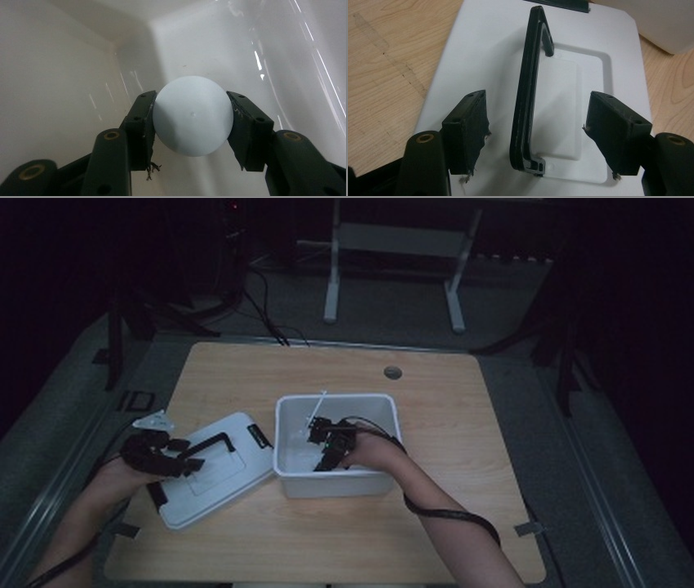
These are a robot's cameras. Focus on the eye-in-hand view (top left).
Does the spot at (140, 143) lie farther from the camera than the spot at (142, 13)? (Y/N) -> N
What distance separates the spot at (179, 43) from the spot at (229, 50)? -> 4.2 cm
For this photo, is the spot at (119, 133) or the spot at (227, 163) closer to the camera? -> the spot at (119, 133)
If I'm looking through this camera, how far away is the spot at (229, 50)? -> 14.3 cm
